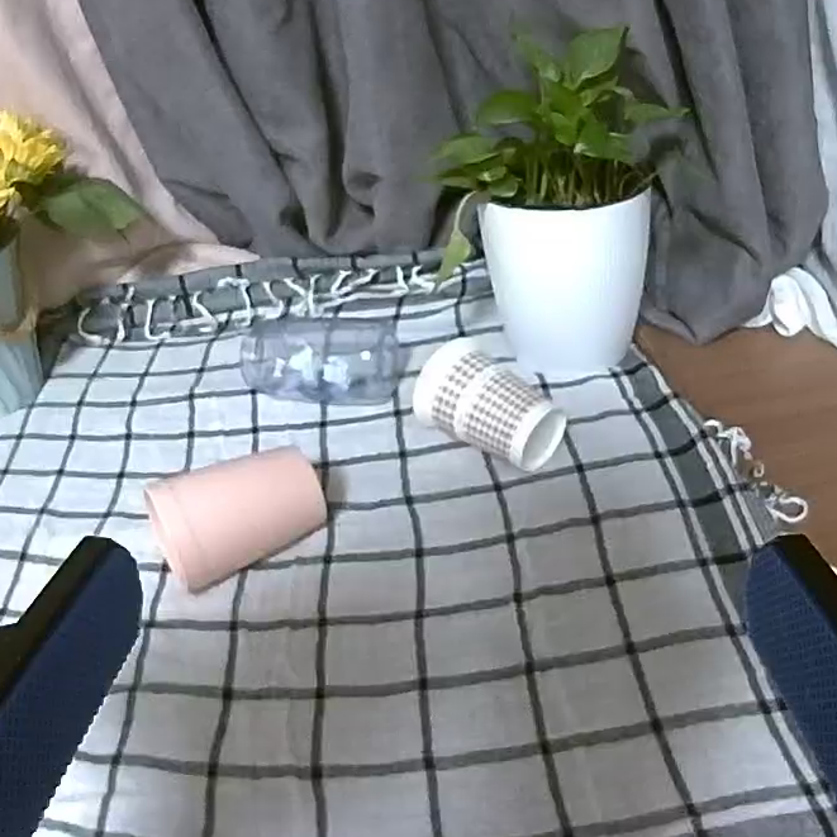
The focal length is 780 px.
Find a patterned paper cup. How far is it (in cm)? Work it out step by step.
Location: (469, 394)
Edge pixels: (423, 367), (560, 442)
Apparent span = √((560 - 423)² + (442 - 367)²) = 156 px
Physical span ≈ 11.2 cm
Depth = focal length · physical span / apparent span = 780 · 11.2 / 156 = 56.0 cm
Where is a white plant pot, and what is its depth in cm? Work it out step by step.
Location: (567, 274)
Edge pixels: (495, 294), (644, 280)
Apparent span = √((644 - 495)² + (294 - 280)²) = 150 px
Physical span ≈ 11.8 cm
Depth = focal length · physical span / apparent span = 780 · 11.8 / 150 = 61.4 cm
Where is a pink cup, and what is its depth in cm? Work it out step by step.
Location: (215, 519)
Edge pixels: (218, 463), (259, 559)
Apparent span = √((259 - 218)² + (559 - 463)²) = 104 px
Physical span ≈ 6.5 cm
Depth = focal length · physical span / apparent span = 780 · 6.5 / 104 = 48.8 cm
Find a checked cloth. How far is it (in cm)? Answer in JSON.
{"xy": [476, 737], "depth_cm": 35.4}
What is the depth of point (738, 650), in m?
0.377
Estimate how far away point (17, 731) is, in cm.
7.1
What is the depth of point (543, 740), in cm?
34.7
